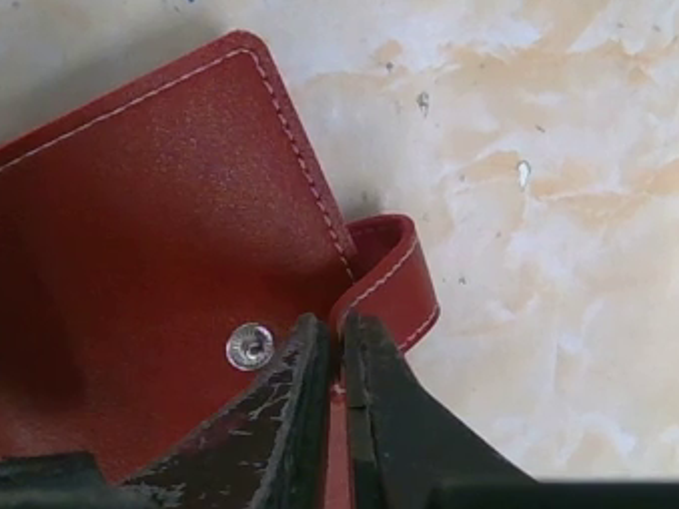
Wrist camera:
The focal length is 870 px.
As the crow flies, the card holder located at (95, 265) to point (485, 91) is 3.6 inches.
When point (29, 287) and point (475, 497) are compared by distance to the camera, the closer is point (475, 497).
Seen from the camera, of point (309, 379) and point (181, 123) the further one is point (181, 123).
